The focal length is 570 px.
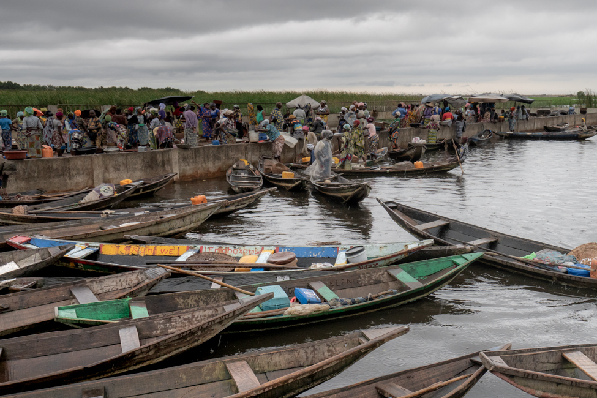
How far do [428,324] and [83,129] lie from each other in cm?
2062

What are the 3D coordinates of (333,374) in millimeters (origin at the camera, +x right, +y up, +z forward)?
(390, -1921, 6082)

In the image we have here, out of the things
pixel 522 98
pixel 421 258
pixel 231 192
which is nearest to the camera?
pixel 421 258

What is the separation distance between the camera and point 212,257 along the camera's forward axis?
11123 mm

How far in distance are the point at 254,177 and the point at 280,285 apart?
41.5ft

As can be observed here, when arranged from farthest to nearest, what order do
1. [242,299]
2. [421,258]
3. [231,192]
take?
[231,192] > [421,258] > [242,299]

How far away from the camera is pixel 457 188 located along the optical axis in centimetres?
2319

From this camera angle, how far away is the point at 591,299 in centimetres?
970

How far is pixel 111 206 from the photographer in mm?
18180

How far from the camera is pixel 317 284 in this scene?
9.54 metres

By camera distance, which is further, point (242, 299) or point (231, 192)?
point (231, 192)

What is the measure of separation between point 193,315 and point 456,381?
11.7ft

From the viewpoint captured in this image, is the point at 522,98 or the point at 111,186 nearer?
the point at 111,186

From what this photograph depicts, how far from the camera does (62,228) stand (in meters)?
13.4

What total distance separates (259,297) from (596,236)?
11.2m

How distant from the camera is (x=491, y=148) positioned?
3886cm

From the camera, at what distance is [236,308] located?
7155 mm

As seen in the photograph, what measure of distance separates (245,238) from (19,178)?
25.0ft

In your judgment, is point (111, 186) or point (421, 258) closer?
point (421, 258)

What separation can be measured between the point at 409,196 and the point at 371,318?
1282cm

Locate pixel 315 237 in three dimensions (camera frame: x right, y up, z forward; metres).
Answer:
(0.50, -1.09, 15.57)

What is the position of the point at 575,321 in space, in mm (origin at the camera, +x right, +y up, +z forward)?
(4732, -2078, 9027)

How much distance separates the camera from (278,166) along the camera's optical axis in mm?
23724
